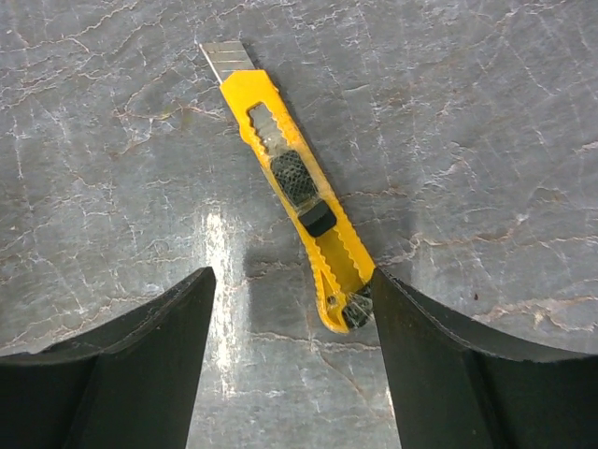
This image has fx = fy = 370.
Prompt: In standard image coordinates, where y grows downward, which of the blade @ [227, 58] or the yellow utility knife @ [341, 262] has the smaller y value?
Response: the blade

Prompt: If a tool sweeps the blade @ [227, 58] leftward in the camera image, does the blade @ [227, 58] get closer to the yellow utility knife @ [341, 262]?
Response: no

Prompt: If some code reports x(the yellow utility knife @ [341, 262]) < x(the blade @ [227, 58]) for this photo, which way across the image, right or left, does its x-axis run?
Response: left

